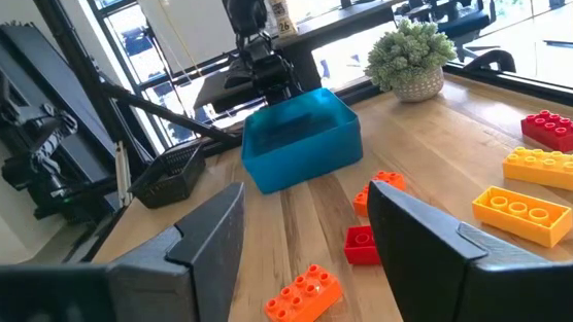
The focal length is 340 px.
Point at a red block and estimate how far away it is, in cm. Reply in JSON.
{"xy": [362, 255], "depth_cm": 31.3}
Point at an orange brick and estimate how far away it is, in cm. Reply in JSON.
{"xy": [554, 169], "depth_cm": 31.7}
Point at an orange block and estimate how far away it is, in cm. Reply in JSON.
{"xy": [534, 218], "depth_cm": 27.2}
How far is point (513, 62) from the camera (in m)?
0.607
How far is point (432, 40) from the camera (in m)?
0.580
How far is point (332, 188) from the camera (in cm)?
46.7
